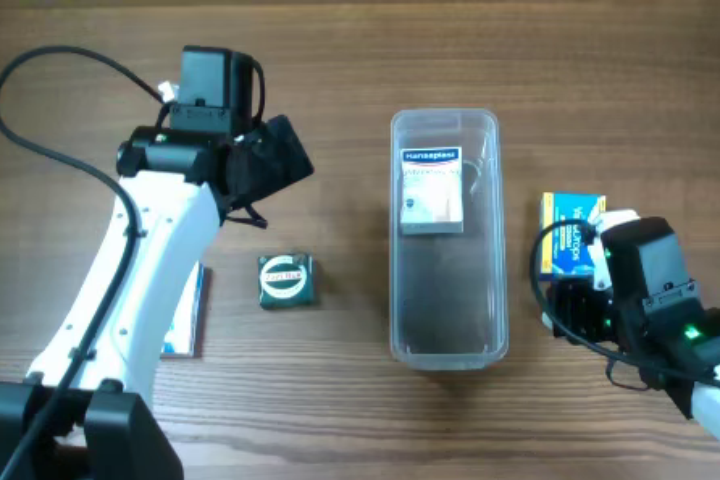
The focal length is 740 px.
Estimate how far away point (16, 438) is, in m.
0.42
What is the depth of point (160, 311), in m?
0.49
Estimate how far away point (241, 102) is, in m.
0.63
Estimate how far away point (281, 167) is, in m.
0.73
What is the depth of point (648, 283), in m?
0.61
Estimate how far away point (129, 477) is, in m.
0.43
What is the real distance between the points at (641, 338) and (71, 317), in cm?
43.0
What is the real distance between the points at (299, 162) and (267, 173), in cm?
3.8
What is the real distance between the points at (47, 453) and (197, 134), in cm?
24.8
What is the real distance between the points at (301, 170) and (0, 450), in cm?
41.1
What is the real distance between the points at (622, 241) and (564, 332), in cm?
16.9
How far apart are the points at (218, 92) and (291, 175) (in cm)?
14.6
